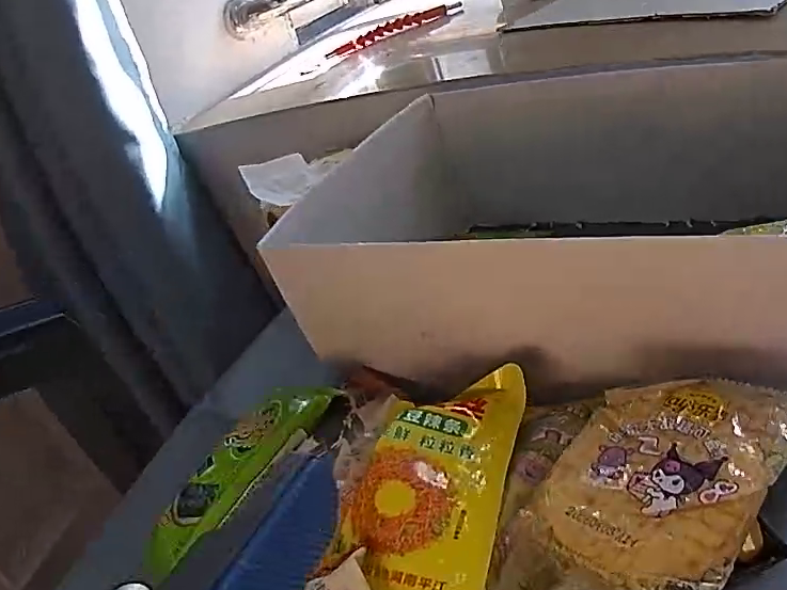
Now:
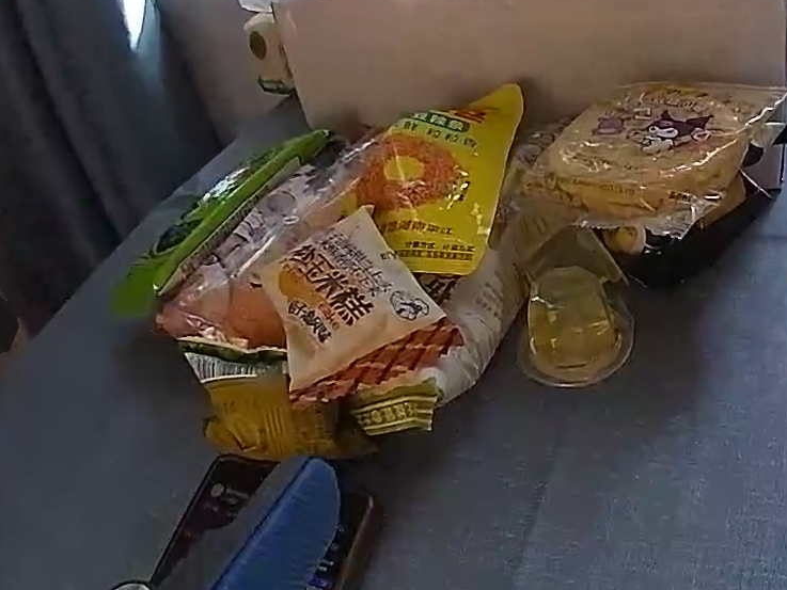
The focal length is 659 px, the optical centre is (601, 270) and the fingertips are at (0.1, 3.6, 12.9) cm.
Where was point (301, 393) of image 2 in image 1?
out of view
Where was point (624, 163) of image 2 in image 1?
[622, 530]
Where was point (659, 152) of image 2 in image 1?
[659, 517]
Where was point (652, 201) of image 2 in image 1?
[649, 586]
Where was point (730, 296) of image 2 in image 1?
out of view
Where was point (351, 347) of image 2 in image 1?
out of view
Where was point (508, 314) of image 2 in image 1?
out of view
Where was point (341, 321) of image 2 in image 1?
out of view
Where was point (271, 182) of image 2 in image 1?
[277, 460]
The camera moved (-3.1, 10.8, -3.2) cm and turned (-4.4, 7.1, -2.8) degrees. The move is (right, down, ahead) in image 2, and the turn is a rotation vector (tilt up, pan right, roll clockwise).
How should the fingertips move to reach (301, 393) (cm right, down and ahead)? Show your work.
Same point in image 1: out of view, so can't triangulate
Depth ~ 19.1 cm
Right of the camera ~ -9.5 cm
Down from the camera ~ 3.9 cm
From the fingertips = (right, down, depth) - fingertips = (-9.5, 3.9, 19.1) - (0.1, 3.6, 12.9) = (-9.6, 0.3, 6.2) cm
Between the fingers? no
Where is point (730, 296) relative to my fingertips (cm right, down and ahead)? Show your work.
Same point in image 1: out of view, so can't triangulate
Depth ~ 27.9 cm
Right of the camera = (x - centre x) * depth / focal length = (730 - 601) * 27.9 / 659 = 5.5 cm
Down from the camera = (y - centre y) * depth / focal length = (296 - 270) * 27.9 / 659 = 1.1 cm
From the fingertips = (right, down, depth) - fingertips = (5.5, 1.1, 27.9) - (0.1, 3.6, 12.9) = (5.4, -2.5, 15.0) cm
Between the fingers? no
